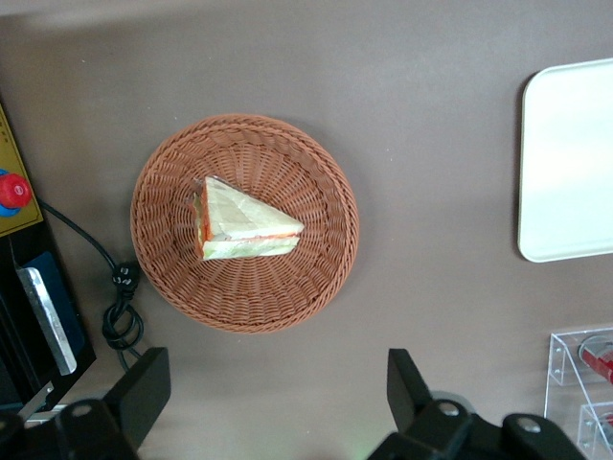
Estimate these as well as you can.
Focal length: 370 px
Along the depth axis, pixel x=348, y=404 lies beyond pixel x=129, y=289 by 9.4 centimetres.
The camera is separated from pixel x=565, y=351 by 59.9 centimetres.
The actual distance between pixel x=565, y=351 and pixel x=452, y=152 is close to 38.5 centimetres.
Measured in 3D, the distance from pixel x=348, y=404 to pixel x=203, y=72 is 55.5 centimetres.
